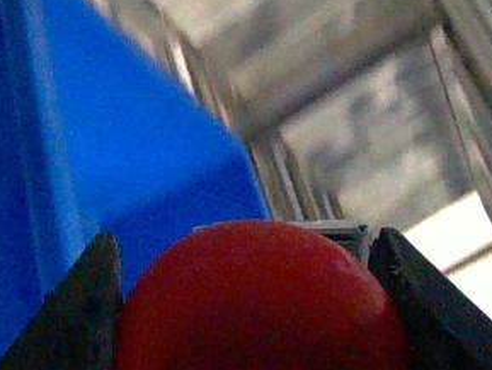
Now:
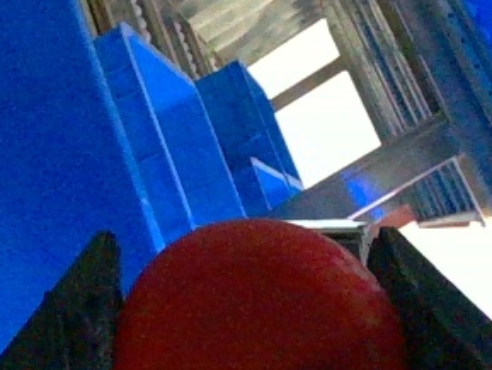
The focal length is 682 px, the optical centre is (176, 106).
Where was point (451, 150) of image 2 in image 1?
out of view
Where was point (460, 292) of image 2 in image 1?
on the gripper
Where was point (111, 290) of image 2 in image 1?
on the gripper
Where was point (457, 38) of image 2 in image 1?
out of view
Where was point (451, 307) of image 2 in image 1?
on the gripper
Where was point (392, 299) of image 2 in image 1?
on the gripper
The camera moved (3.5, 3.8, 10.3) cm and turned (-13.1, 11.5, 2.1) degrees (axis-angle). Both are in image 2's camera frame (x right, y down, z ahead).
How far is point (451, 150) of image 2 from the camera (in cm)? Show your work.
Same point in image 1: out of view, so can't triangulate
Depth ≈ 102.3 cm
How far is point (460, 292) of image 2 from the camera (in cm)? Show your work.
Same point in image 1: it moves with the camera, so can't triangulate
Depth ≈ 8.2 cm
